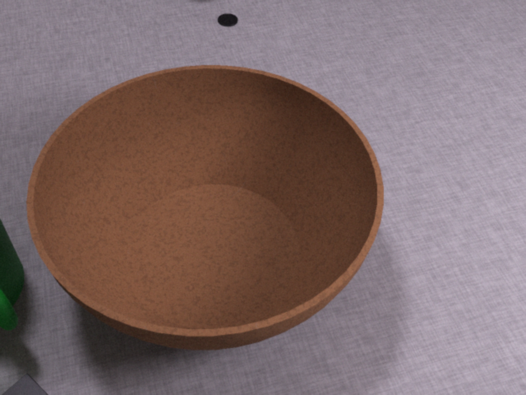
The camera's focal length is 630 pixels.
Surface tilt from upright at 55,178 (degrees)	15
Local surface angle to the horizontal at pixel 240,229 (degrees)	0
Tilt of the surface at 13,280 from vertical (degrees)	0
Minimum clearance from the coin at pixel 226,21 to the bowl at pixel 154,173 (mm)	185
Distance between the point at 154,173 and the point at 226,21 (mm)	231
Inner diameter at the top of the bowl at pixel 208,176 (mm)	212
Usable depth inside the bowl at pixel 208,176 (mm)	81
